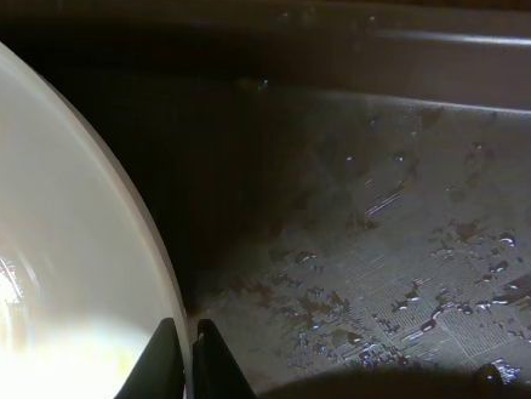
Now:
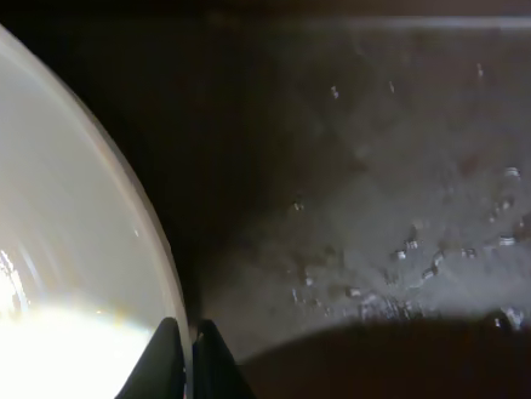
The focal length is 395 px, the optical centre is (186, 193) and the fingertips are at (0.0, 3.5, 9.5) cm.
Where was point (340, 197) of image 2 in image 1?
[347, 250]
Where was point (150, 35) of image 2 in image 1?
[182, 92]
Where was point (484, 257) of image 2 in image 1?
[478, 315]
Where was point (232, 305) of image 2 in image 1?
[240, 343]
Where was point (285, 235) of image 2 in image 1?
[295, 281]
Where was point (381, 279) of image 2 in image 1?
[382, 328]
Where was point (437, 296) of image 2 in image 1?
[434, 348]
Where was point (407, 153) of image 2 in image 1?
[412, 215]
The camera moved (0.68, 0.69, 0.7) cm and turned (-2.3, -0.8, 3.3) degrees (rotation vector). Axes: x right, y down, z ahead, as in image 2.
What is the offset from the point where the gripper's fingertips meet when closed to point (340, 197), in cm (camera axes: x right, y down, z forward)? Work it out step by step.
Same point in image 1: (347, 250)
Lens distortion: small
Corrected for the turn = (347, 250) rotated by (2.3, 0.8, -3.3) degrees = (355, 225)
Disparity in y = 225 − 197 = 28 px
Pixels from centre = 225 − 193 = 32 px
Depth = (focal length × move down − pixels from centre × move ahead) ÷ disparity = (395 × 0.69 − 32 × 0.7) ÷ 28 = (272.55 − 22.4) ÷ 28 = 250.15 ÷ 28 = 8.9 cm
Right of the camera = (x − centre x) × depth ÷ focal length = (340 − 186) × 8.9 ÷ 395 = 3.5 cm
Down from the camera = (y − centre y) × depth ÷ focal length = (197 − 193) × 8.9 ÷ 395 = 0.1 cm
From the fingertips = (right, down, depth) − fingertips = (3.5, 0.1, 8.9) − (0.0, 3.5, 9.5) = (3.5, -3.4, -0.6) cm
Would closing now pinch that exact spot? no
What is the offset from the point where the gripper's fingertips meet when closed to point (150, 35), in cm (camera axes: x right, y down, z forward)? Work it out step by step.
Same point in image 1: (182, 92)
Lens distortion: small
Corrected for the turn = (182, 92) rotated by (2.3, 0.8, -3.3) degrees = (181, 75)
Disparity in y = 75 − 35 = 40 px
Pixels from centre = 75 − 193 = -118 px
Depth = (focal length × move down − pixels from centre × move ahead) ÷ disparity = (395 × 0.69 − (-118) × 0.7) ÷ 40 = (272.55 − (-82.6)) ÷ 40 = 355.15 ÷ 40 = 8.9 cm
Right of the camera = (x − centre x) × depth ÷ focal length = (150 − 186) × 8.9 ÷ 395 = -0.8 cm
Down from the camera = (y − centre y) × depth ÷ focal length = (35 − 193) × 8.9 ÷ 395 = -3.6 cm
From the fingertips = (right, down, depth) − fingertips = (-0.8, -3.6, 8.9) − (0.0, 3.5, 9.5) = (-0.8, -7.1, -0.6) cm
Would closing now pinch that exact spot? no
